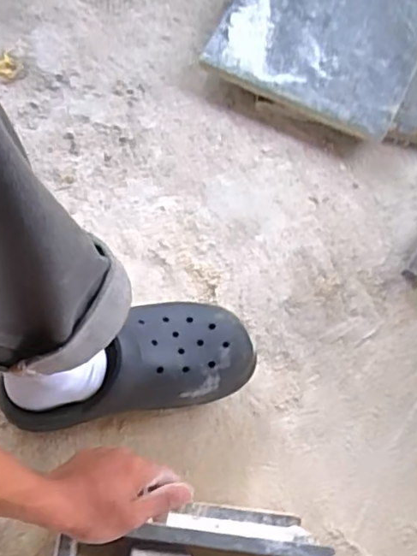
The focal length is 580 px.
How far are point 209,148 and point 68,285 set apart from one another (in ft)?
1.417

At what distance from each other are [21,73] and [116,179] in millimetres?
198

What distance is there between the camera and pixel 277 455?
0.634 m

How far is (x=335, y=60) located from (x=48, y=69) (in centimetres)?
37.0

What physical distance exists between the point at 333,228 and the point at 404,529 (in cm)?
36.1

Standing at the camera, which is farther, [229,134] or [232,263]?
[229,134]

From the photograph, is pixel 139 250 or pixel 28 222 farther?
pixel 139 250

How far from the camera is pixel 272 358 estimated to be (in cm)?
67.4

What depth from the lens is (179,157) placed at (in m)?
0.760

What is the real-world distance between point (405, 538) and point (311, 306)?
282mm

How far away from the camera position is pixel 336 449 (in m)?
0.650

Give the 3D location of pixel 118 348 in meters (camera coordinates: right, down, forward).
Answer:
(-0.086, 0.068, 0.534)

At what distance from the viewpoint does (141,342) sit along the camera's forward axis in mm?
567

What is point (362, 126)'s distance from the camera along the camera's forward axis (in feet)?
2.529

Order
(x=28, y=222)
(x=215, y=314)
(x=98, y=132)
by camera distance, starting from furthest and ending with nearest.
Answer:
(x=98, y=132)
(x=215, y=314)
(x=28, y=222)

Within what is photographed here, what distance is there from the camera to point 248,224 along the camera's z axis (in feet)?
2.390

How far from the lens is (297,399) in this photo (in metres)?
0.665

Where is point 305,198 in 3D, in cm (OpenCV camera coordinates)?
(11.6, -9.4, 75.3)

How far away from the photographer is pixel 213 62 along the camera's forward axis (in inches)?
31.02

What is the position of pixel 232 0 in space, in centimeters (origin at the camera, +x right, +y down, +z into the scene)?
(2.6, -36.5, 84.1)

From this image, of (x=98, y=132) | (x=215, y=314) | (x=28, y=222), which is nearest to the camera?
(x=28, y=222)

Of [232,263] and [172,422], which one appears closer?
[172,422]

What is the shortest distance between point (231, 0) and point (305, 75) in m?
0.157
